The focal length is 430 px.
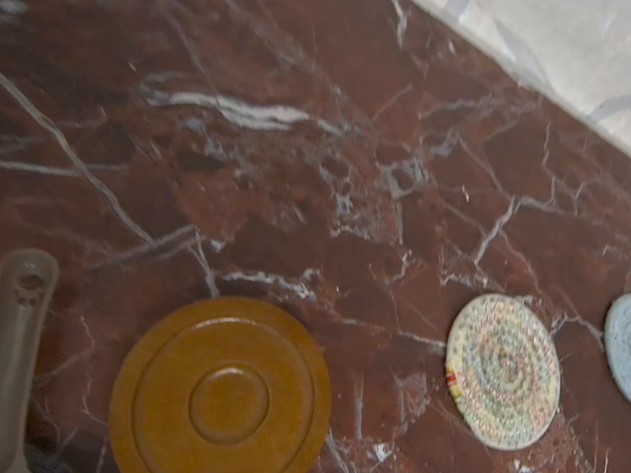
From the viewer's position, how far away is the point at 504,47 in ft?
1.450

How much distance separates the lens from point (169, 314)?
247 mm

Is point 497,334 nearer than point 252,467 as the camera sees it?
No

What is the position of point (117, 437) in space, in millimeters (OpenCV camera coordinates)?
(-92, 91, 221)

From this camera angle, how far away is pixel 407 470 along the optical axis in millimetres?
255

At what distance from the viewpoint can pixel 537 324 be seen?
0.312m

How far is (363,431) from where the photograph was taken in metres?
0.257

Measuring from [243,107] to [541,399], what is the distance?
0.962 ft

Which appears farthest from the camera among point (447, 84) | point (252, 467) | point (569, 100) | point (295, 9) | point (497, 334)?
point (569, 100)

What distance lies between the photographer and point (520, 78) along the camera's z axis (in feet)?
1.371

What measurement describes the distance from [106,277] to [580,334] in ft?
1.154

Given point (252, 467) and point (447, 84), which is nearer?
point (252, 467)

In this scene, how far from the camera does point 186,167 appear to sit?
0.948 feet

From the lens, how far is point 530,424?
281 millimetres

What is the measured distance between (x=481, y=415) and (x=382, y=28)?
0.309 metres

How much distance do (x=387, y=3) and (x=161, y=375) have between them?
336mm

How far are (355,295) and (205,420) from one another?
11.3cm

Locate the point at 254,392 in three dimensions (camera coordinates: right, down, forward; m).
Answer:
(-0.032, 0.083, 0.246)

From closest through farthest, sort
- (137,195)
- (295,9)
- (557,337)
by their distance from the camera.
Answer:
(137,195) → (557,337) → (295,9)

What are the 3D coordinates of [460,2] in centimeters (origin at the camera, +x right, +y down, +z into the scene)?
(14.9, -22.0, 43.0)

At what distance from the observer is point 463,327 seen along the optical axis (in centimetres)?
29.2

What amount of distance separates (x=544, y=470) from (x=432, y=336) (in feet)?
0.425

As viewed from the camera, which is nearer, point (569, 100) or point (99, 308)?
point (99, 308)
